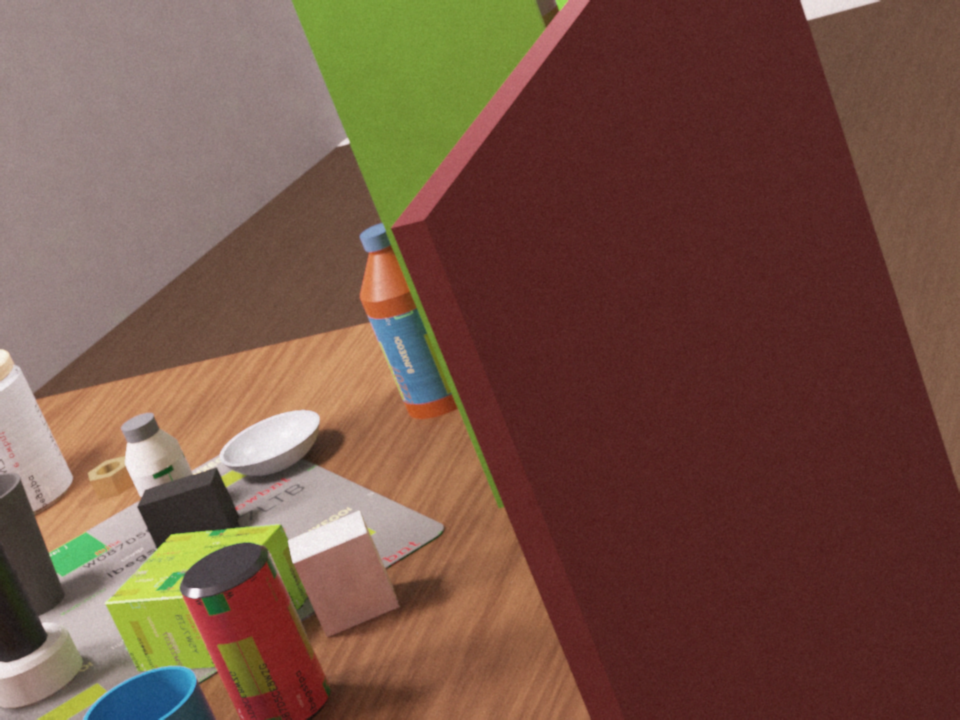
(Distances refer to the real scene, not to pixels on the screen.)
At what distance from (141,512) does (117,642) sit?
0.145m

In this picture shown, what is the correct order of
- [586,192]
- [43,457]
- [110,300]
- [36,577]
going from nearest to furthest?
[586,192], [36,577], [43,457], [110,300]

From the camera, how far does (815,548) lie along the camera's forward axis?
1.697 metres

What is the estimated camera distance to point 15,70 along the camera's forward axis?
18.576ft

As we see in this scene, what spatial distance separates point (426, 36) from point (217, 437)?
2.086 ft

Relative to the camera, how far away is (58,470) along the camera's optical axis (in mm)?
2116

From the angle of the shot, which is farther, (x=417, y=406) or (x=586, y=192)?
(x=417, y=406)

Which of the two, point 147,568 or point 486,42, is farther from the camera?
point 147,568

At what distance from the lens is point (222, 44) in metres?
6.322

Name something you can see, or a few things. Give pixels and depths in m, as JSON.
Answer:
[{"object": "block", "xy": [188, 506], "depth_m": 1.884}, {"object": "bowl", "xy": [272, 444], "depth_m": 2.026}]

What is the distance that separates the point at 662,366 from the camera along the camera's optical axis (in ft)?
4.811

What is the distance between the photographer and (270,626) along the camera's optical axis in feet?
4.997

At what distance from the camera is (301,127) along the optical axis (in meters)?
6.574

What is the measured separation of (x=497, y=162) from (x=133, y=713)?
0.499 meters

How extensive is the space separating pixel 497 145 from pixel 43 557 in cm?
75.6

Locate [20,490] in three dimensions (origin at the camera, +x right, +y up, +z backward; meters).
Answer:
(-0.380, -0.108, -1.859)

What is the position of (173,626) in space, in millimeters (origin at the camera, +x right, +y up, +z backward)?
(-228, -198, -1673)

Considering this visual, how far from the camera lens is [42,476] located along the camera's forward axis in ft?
6.887
